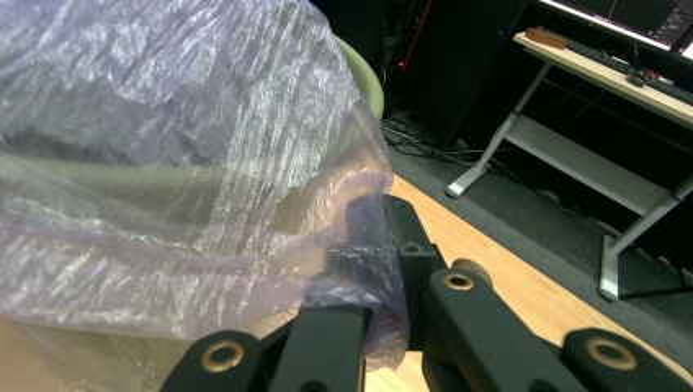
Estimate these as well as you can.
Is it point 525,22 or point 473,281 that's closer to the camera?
Point 473,281.
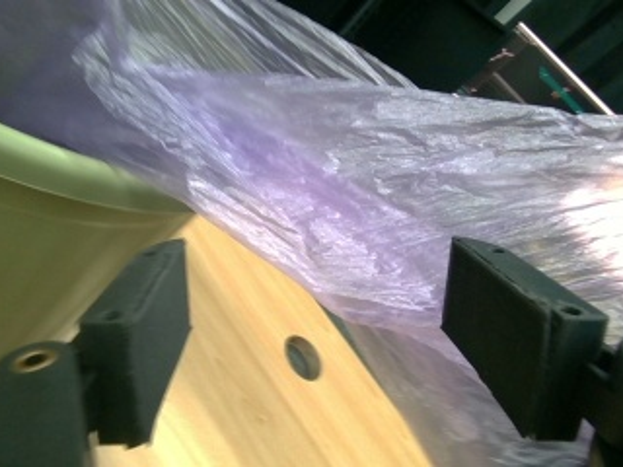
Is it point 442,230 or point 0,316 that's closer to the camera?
Point 442,230.
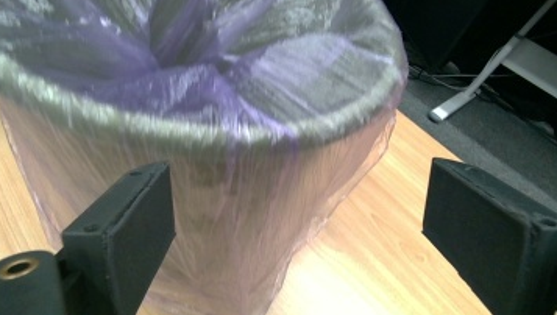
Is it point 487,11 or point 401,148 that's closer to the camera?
Point 401,148.
